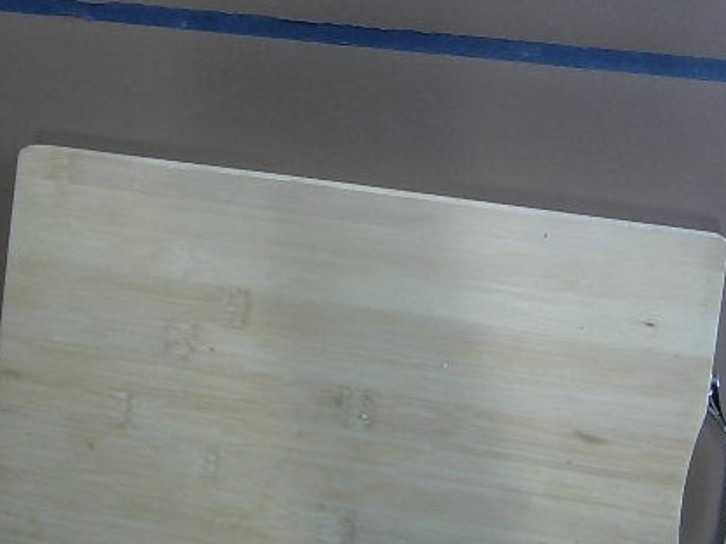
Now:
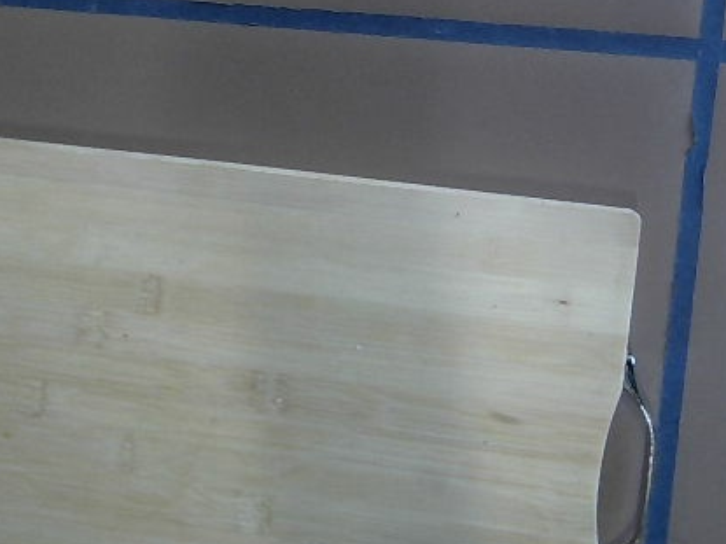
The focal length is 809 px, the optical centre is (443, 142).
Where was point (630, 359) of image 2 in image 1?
[715, 382]
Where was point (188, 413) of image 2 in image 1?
[272, 427]
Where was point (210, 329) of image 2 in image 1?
[297, 344]
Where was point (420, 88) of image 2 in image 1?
[507, 109]
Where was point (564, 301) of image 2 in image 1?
[650, 323]
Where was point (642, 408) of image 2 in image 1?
[725, 430]
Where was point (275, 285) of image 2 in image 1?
[362, 302]
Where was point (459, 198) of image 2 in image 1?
[546, 219]
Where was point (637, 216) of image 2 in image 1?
[724, 240]
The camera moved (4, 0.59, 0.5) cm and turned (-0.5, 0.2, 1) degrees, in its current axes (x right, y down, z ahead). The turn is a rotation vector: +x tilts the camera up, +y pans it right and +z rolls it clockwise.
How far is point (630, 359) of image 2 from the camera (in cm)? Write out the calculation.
In image 1: (715, 382)
Lens distortion: small
With the camera's turn undone = (715, 382) rotated by (0.5, -0.2, -1) degrees = (715, 369)
Disparity in x = 715 - 630 = 85 px
Pixels from centre = 715 - 443 = 272 px
Depth = (focal length · move right - pixels from centre · move ahead) / disparity = (809 · 4 - 272 · 0.5) / 85 = (3236 - 136) / 85 = 3100 / 85 = 36.5 cm
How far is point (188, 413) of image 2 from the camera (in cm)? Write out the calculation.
In image 1: (272, 427)
Lens distortion: small
With the camera's turn undone = (272, 427) rotated by (0.5, -0.2, -1) degrees = (275, 422)
Disparity in x = 275 - 188 = 87 px
Pixels from centre = 275 - 443 = -168 px
Depth = (focal length · move right - pixels from centre · move ahead) / disparity = (809 · 4 - (-168) · 0.5) / 87 = (3236 - (-84)) / 87 = 3320 / 87 = 38.2 cm
